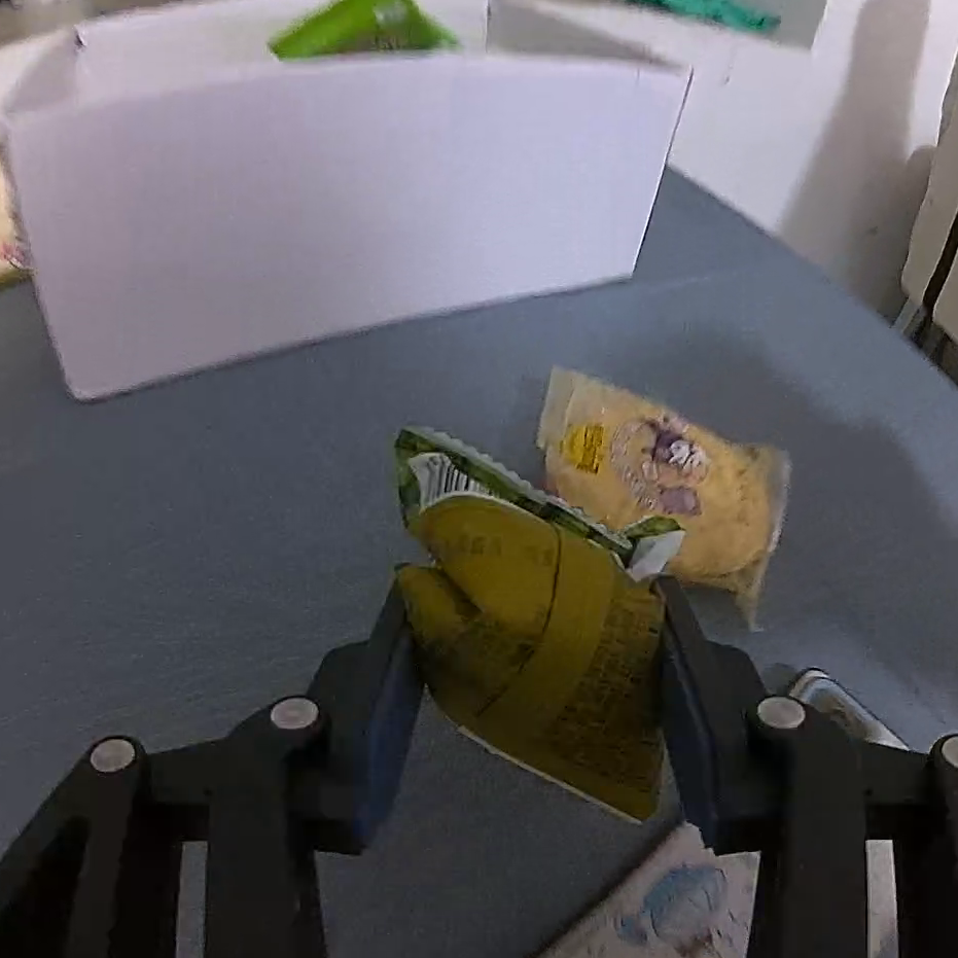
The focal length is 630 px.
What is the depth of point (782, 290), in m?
0.37
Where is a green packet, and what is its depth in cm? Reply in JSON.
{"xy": [438, 465], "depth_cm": 11.7}
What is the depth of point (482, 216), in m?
0.26
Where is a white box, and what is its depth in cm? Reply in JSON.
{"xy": [216, 201], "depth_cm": 18.7}
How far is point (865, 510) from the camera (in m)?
0.24
